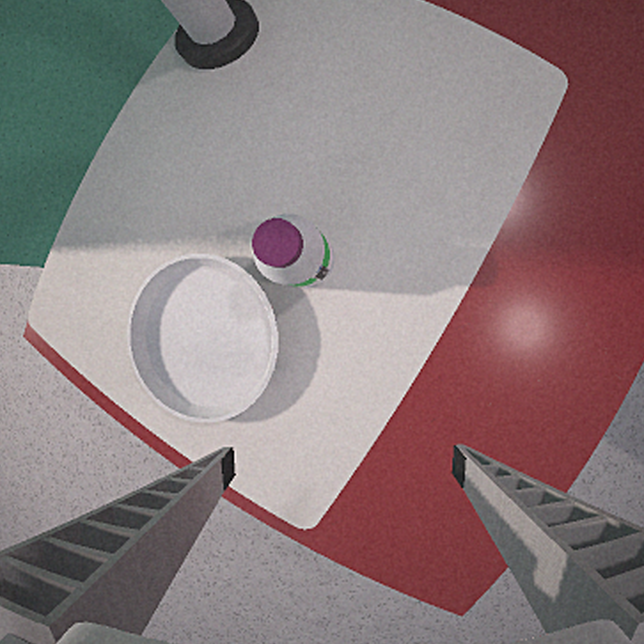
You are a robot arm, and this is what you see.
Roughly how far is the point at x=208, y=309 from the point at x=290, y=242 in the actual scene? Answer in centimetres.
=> 14.3
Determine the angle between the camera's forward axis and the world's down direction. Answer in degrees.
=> 9
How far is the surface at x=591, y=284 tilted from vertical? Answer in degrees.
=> 90
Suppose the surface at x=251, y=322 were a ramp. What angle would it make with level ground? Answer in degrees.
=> 0
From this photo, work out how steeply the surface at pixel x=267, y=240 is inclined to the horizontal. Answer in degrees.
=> 0
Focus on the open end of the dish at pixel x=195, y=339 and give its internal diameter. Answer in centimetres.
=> 14.0
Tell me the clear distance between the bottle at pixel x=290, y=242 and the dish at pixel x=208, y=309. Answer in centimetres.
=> 1.6
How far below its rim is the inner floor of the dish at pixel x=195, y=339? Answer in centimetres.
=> 1.8
